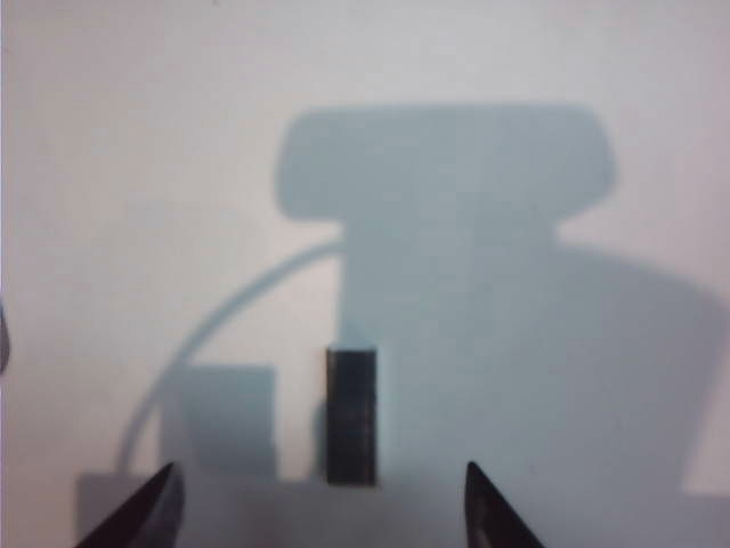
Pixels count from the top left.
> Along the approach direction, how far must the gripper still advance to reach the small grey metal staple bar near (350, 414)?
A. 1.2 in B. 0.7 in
A
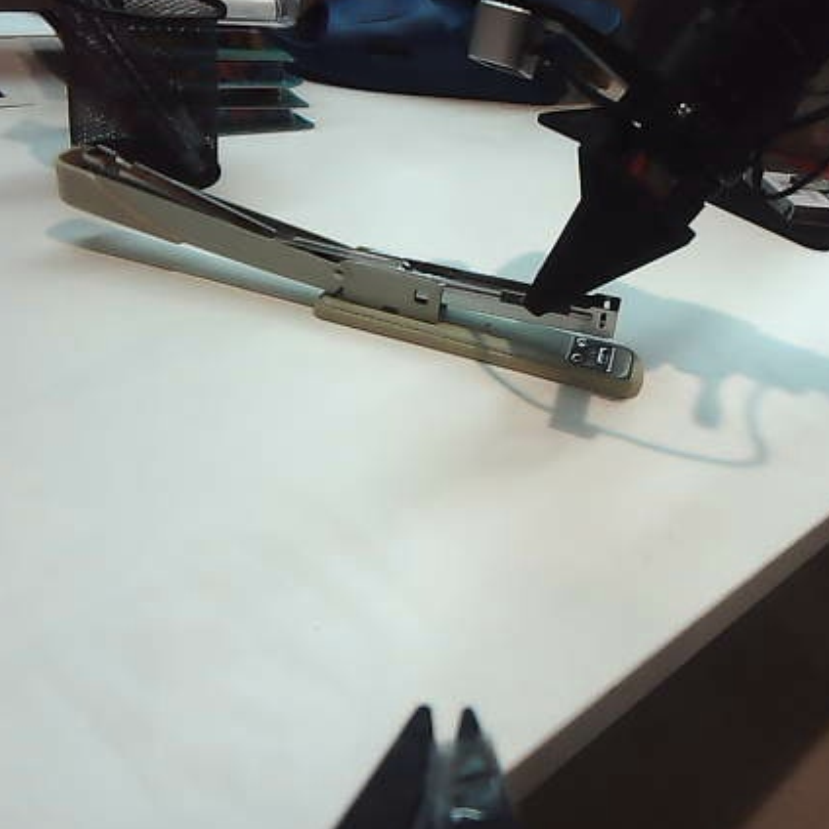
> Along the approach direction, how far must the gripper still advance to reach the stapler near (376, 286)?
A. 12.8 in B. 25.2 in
A
